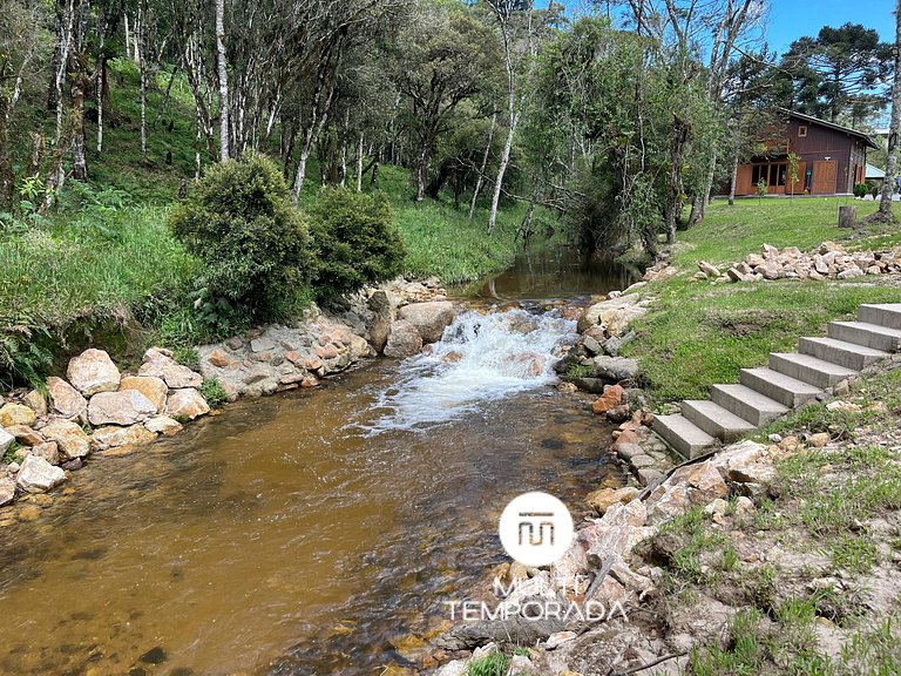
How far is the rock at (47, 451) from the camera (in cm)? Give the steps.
Opposite edges: (31, 452), (58, 452)
Actual span ≈ 33.9 cm
Apparent span = 58 - 31 = 27 px
Focal length ≈ 530 px
Depth = focal length × actual span / apparent span = 530 × 33.9 / 27 = 665.4 cm
